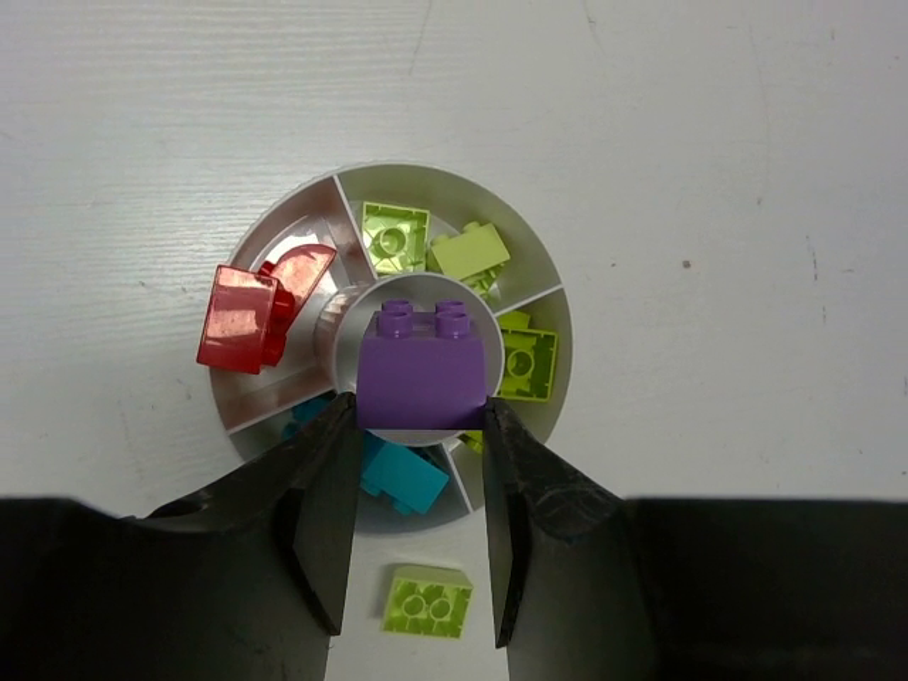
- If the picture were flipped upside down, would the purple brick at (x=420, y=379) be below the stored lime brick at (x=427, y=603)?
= yes
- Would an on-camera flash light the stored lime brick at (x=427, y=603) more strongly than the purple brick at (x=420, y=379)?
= no
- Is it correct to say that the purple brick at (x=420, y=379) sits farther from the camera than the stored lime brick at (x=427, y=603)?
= no
